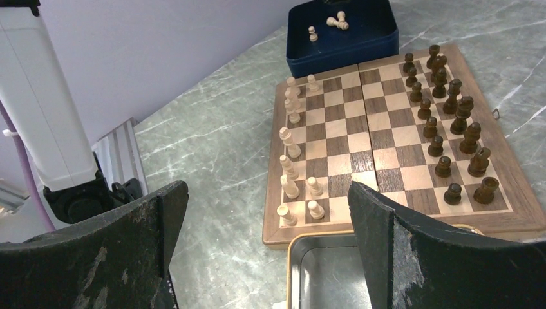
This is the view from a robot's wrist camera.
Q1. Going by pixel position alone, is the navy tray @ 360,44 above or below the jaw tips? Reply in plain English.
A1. In the camera image, the navy tray @ 360,44 is above the jaw tips.

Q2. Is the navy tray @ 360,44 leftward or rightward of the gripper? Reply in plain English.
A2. To grasp the navy tray @ 360,44, the jaws have to slide right.

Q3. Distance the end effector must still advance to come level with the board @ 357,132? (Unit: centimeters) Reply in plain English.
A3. The approach-axis offset between the TCP and the board @ 357,132 is 18.7 cm.

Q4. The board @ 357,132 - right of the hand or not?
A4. yes

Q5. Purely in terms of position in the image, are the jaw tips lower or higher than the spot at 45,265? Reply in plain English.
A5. In the image, the jaw tips appear higher than the spot at 45,265.

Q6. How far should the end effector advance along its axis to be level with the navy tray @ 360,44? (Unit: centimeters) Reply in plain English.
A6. Projected onto the approach axis, the distance from the fingertips to the navy tray @ 360,44 comes to 33.1 cm.

